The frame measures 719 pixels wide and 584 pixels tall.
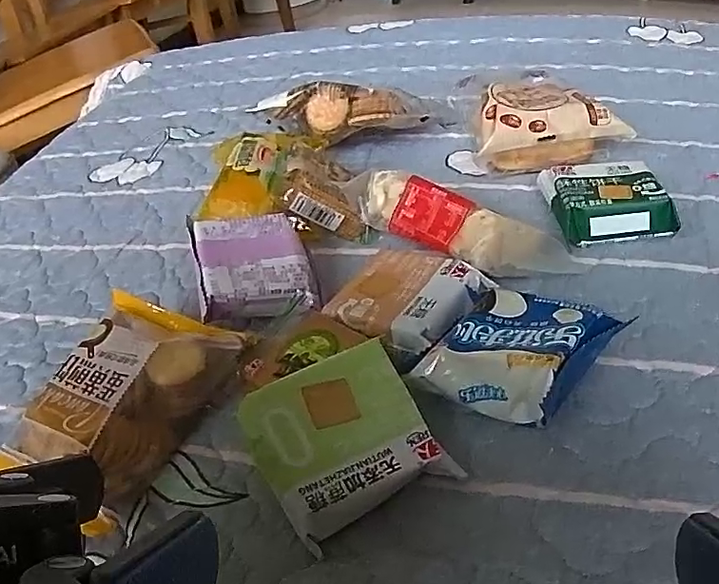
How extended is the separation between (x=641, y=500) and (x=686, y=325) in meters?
0.09

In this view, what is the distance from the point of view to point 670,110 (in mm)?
414

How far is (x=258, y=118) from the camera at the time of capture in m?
0.51

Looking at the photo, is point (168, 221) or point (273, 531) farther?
point (168, 221)

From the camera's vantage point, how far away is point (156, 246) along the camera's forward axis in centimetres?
38.2

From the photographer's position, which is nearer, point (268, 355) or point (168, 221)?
point (268, 355)

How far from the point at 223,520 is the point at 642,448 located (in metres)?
0.14

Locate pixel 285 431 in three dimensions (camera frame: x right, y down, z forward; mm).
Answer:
(-24, 44, 224)

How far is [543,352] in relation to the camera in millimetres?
238

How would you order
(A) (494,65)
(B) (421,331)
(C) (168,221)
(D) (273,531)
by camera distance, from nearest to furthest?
(D) (273,531)
(B) (421,331)
(C) (168,221)
(A) (494,65)

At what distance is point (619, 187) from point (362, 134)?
0.19 m

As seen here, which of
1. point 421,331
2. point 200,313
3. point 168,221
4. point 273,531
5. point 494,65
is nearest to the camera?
point 273,531

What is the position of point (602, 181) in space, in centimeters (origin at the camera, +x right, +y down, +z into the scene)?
(11.3, -5.3, 32.1)

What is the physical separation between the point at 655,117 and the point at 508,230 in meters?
0.19

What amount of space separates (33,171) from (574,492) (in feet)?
1.62

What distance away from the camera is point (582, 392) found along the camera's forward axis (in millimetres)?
240

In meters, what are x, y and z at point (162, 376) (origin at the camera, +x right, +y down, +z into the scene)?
(-0.072, 0.029, 0.252)

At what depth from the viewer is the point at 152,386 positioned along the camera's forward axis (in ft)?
0.82

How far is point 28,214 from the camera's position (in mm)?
465

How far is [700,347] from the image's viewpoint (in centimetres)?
24.3

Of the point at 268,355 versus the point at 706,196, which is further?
the point at 706,196

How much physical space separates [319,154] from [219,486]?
188mm

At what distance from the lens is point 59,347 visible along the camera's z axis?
0.32 metres
